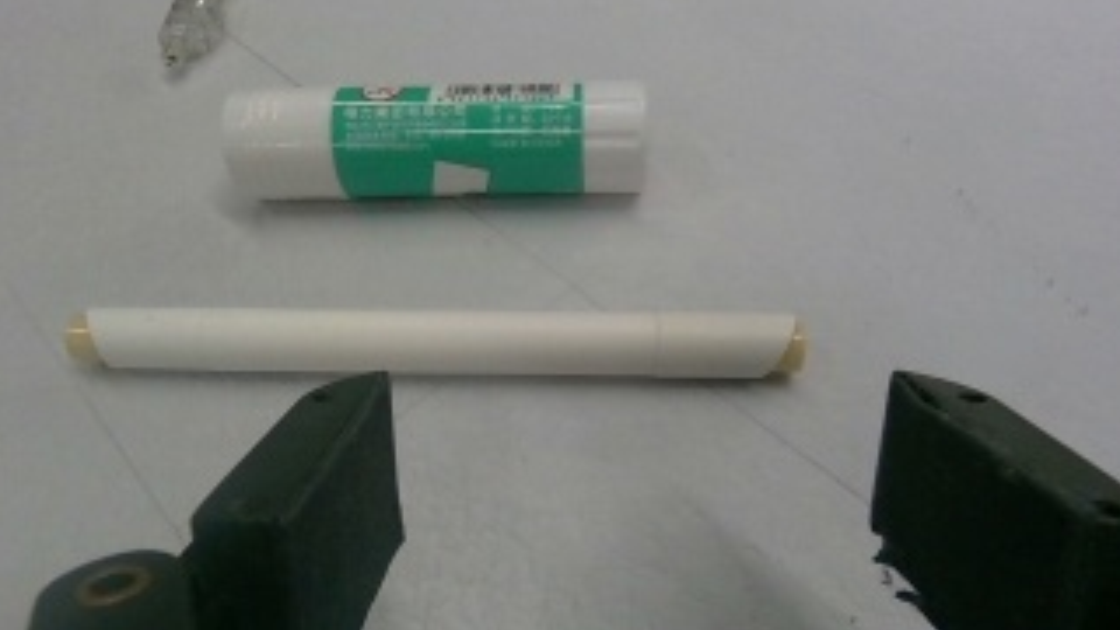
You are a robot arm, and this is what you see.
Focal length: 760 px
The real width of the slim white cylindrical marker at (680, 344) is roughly 12 mm.
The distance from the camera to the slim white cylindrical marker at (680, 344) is 149 mm.
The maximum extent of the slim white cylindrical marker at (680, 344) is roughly 149 mm.
